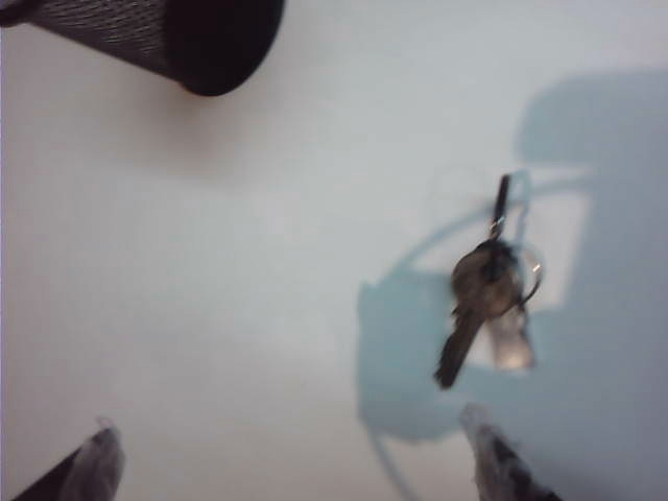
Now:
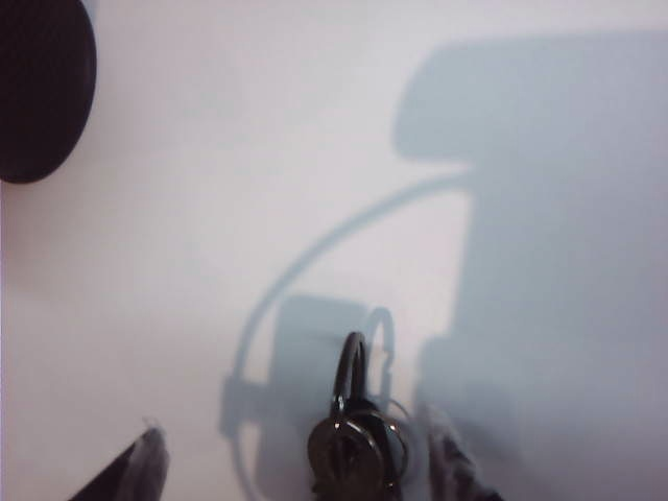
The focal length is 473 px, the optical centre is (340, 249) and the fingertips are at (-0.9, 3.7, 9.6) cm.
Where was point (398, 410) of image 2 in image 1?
[531, 249]
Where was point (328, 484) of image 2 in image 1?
[471, 301]
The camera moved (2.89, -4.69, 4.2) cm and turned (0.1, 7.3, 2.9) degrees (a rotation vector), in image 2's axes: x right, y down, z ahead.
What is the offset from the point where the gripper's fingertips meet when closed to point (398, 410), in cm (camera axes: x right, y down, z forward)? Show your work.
Same point in image 1: (531, 249)
Lens distortion: small
Without the rotation = (531, 249) rotated by (-0.1, -7.3, -2.9) degrees = (464, 242)
Parallax in y = 242 - 410 = -168 px
Pixels from centre = 242 - 249 = -7 px
Depth = (focal length * move down - pixels from centre * move ahead) / parallax = (473 * (-4.69) - (-7) * 4.2) / (-168) = (-2218.37 - (-29.4)) / (-168) = -2188.97 / (-168) = 13.0 cm
Right of the camera = (x - centre x) * depth / focal length = (398 - 340) * 13.0 / 473 = 1.6 cm
Down from the camera = (y - centre y) * depth / focal length = (410 - 249) * 13.0 / 473 = 4.4 cm
Offset = (right, down, depth) - fingertips = (1.6, 4.4, 13.0) - (-0.9, 3.7, 9.6) = (2.5, 0.7, 3.4) cm
Would closing now pinch that exact spot? no
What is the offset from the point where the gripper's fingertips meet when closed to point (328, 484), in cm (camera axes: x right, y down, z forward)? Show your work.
Same point in image 1: (471, 301)
Lens distortion: small
Without the rotation = (471, 301) rotated by (-0.1, -7.3, -2.9) degrees = (410, 295)
Parallax in y = 295 - 484 = -189 px
Pixels from centre = 295 - 249 = 46 px
Depth = (focal length * move down - pixels from centre * move ahead) / parallax = (473 * (-4.69) - 46 * 4.2) / (-189) = (-2218.37 - 193.2) / (-189) = -2411.57 / (-189) = 12.8 cm
Right of the camera = (x - centre x) * depth / focal length = (328 - 340) * 12.8 / 473 = -0.3 cm
Down from the camera = (y - centre y) * depth / focal length = (484 - 249) * 12.8 / 473 = 6.4 cm
Offset = (right, down, depth) - fingertips = (-0.3, 6.4, 12.8) - (-0.9, 3.7, 9.6) = (0.6, 2.7, 3.2) cm
Would closing now pinch that exact spot? no
